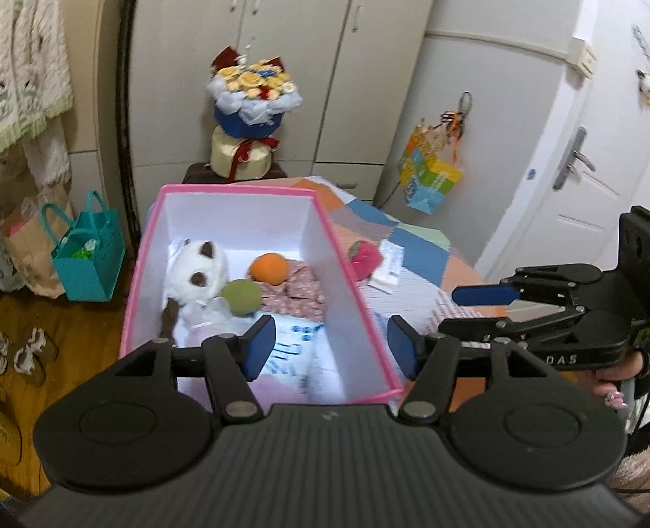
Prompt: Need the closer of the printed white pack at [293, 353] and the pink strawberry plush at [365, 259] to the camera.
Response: The printed white pack.

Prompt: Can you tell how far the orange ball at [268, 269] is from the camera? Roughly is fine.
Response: Approx. 36 cm.

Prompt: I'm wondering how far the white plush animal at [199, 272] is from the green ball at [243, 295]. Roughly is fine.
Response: Approx. 5 cm.

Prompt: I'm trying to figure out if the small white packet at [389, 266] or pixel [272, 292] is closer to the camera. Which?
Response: Pixel [272, 292].

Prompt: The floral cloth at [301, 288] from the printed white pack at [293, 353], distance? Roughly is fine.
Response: Approx. 8 cm.

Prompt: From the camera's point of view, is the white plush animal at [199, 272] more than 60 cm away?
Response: No.

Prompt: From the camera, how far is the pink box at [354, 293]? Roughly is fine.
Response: Approx. 28 cm.

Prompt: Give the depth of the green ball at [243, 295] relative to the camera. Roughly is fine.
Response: Approx. 33 cm.

